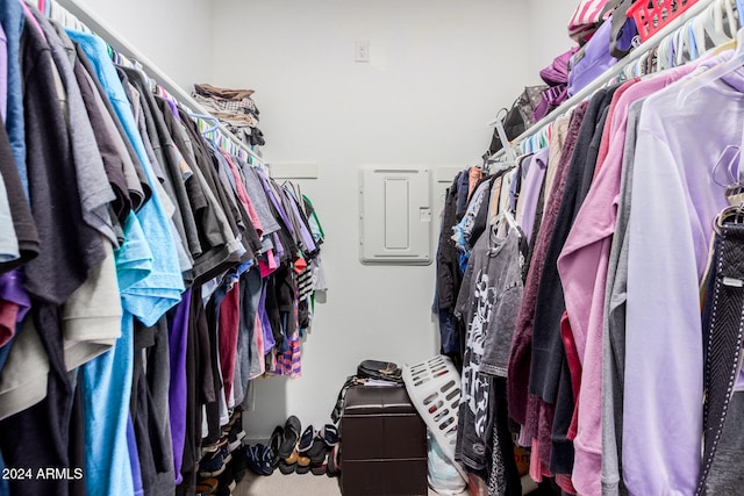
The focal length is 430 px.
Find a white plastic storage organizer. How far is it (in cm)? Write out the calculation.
Location: (436, 400)
Endpoints: (427, 360), (465, 479)
Size in pixels = √((465 − 427)² + (479 − 360)²) = 125 px
Actual size ≈ 55.7 cm
Depth = focal length × actual size / size in pixels = 430 × 55.7 / 125 = 191.6 cm
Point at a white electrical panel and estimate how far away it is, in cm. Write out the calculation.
Location: (394, 216)
Endpoints: (393, 169), (396, 263)
Size in pixels = √((396 − 393)² + (263 − 169)²) = 94 px
Actual size ≈ 52.2 cm
Depth = focal length × actual size / size in pixels = 430 × 52.2 / 94 = 238.8 cm
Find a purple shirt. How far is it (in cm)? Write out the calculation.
Location: (177, 380)
Endpoints: (177, 482), (188, 289)
Size in pixels = √((188 − 177)² + (482 − 289)²) = 193 px
Actual size ≈ 43.9 cm
Depth = focal length × actual size / size in pixels = 430 × 43.9 / 193 = 97.8 cm
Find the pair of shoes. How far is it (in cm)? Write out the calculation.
Location: (290, 445)
Endpoints: (285, 474), (293, 415)
Size in pixels = √((293 − 285)² + (474 − 415)²) = 60 px
Actual size ≈ 30.2 cm
Depth = focal length × actual size / size in pixels = 430 × 30.2 / 60 = 216.4 cm
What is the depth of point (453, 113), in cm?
241.2
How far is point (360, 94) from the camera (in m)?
2.40
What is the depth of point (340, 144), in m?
2.38
